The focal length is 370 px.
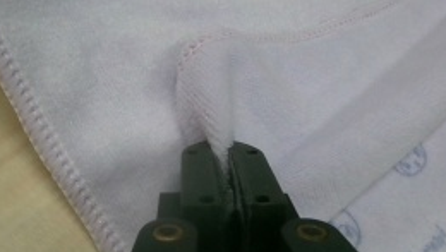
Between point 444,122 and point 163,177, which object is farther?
point 444,122

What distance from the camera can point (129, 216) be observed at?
0.317 ft

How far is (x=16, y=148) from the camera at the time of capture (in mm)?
97

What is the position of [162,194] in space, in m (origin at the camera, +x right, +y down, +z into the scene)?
(-0.015, 0.017, 0.088)

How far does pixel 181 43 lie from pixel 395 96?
103 millimetres

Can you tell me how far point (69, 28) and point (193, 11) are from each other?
2.16 inches

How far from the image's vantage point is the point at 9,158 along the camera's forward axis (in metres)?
0.095

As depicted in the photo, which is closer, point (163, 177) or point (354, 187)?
point (163, 177)

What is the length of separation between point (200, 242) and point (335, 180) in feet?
0.239

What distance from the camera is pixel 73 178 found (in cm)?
9.3

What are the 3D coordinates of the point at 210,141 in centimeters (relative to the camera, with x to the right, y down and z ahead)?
(-0.4, 0.5, 11.2)

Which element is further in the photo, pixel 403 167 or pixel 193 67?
pixel 403 167

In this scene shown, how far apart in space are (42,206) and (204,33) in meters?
0.092

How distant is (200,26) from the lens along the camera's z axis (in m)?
0.156

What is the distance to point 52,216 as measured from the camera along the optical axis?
93 millimetres

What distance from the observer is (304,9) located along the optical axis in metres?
0.190

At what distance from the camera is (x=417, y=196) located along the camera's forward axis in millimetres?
160
